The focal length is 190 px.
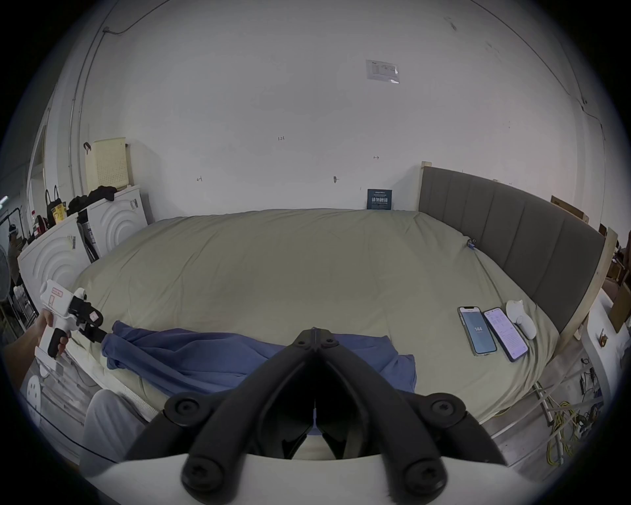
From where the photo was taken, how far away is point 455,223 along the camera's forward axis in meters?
0.726

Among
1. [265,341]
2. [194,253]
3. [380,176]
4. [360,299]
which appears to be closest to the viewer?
[265,341]

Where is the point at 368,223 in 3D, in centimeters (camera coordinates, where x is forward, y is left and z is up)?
(87.9, -25.5, 14.4)

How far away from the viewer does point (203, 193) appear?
3.913ft

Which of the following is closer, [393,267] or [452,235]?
[393,267]

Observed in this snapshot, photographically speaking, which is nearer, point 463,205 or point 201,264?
point 201,264

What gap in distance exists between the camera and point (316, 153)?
1.084m

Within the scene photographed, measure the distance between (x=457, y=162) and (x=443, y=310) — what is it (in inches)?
51.23

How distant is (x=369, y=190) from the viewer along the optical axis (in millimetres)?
1187

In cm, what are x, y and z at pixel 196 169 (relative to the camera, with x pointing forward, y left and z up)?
(110.6, 88.4, 61.6)

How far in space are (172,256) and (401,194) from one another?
138.6cm

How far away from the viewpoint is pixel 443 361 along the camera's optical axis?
26.4 cm

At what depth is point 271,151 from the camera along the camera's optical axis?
1075 millimetres

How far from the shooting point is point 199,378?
9.12 inches

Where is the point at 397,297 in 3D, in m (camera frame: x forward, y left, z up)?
(0.431, -0.203, -0.111)

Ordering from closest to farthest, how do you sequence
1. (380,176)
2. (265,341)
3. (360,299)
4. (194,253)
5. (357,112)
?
(265,341) < (360,299) < (194,253) < (357,112) < (380,176)

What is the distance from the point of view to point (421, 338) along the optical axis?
0.320 m

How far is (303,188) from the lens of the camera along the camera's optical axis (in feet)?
3.903

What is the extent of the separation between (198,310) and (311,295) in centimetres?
29.1

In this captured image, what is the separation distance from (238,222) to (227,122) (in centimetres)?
72.7

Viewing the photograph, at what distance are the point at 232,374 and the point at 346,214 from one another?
93.1cm

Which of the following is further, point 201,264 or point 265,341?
point 201,264

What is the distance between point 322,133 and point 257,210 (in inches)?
26.95
